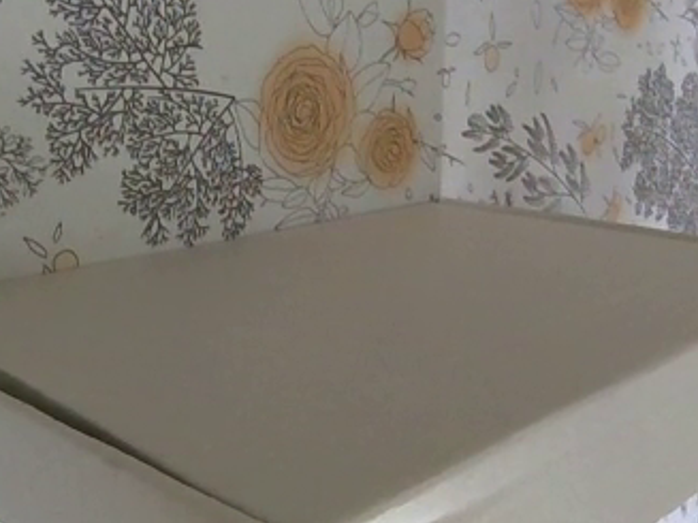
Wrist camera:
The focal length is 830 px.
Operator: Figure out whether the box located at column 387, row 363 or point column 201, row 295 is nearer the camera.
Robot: The box located at column 387, row 363 is closer to the camera.
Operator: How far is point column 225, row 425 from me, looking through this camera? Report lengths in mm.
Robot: Maybe 120 mm.
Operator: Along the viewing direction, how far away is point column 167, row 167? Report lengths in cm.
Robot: About 22.2 cm from the camera.
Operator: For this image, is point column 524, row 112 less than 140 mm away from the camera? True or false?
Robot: false
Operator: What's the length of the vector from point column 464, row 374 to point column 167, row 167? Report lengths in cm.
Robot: roughly 11.4 cm
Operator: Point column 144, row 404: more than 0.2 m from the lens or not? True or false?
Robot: false
